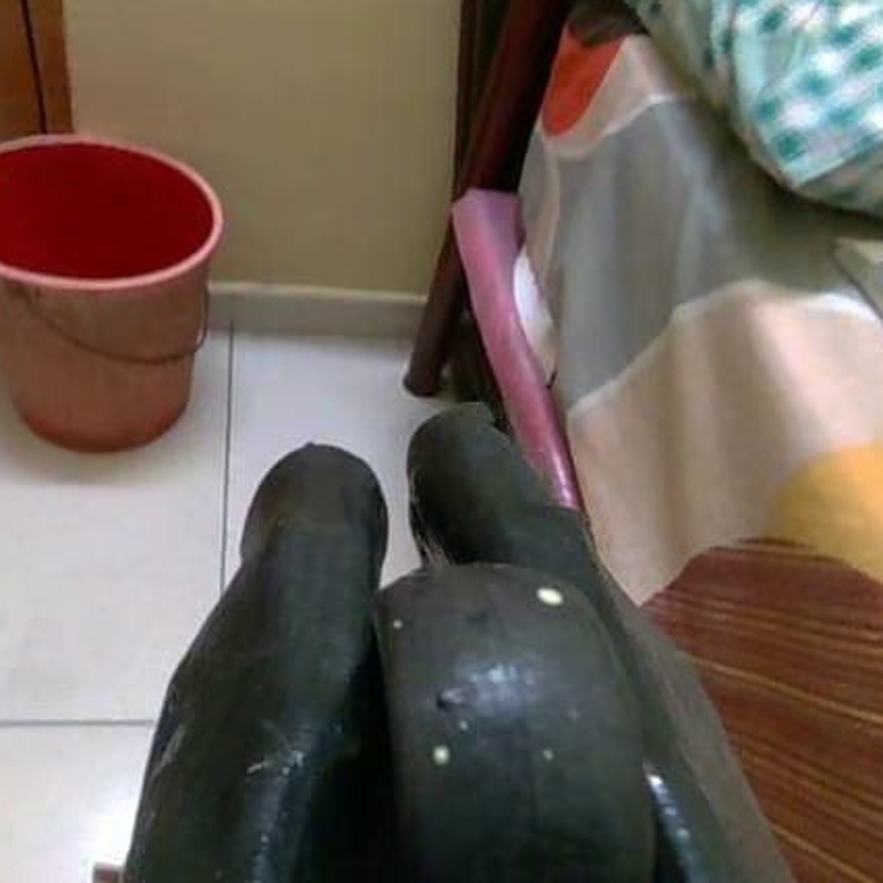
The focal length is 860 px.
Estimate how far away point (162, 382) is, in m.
0.969
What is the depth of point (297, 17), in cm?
88.6
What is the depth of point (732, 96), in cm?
51.8
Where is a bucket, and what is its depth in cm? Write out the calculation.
Pixel: (117, 338)
Edges: (38, 135), (173, 424)
Apparent span = √((173 - 38)² + (424 - 135)²) = 319 px
True span ≈ 35.5 cm
Depth = focal length · true span / apparent span = 860 · 35.5 / 319 = 95.7 cm
